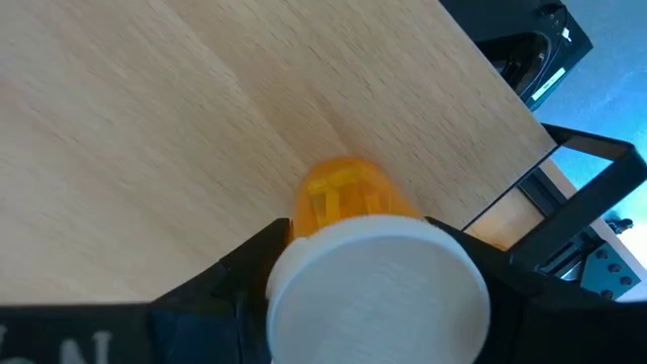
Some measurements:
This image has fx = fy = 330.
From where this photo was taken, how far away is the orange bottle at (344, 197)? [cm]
9.6 cm
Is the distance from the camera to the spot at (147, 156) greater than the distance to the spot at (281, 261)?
yes
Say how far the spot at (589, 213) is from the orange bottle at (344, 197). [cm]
7.0 cm
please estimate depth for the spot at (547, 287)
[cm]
6.1 cm
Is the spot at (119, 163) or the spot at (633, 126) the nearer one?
the spot at (119, 163)
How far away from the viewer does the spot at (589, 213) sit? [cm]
9.1 cm
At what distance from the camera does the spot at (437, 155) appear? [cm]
11.2 cm
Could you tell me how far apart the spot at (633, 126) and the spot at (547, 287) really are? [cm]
140.9 cm
